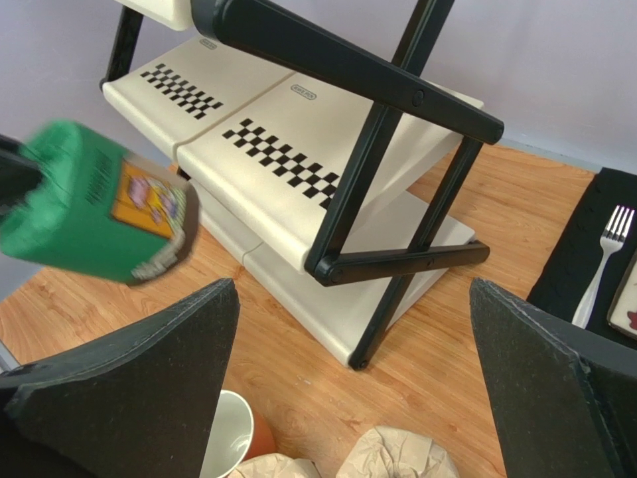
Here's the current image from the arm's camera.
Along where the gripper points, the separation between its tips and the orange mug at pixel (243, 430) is 1.5 in.
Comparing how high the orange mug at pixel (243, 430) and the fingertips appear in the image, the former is lower.
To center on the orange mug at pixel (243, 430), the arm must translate left.
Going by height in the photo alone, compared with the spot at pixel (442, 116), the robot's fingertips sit lower.
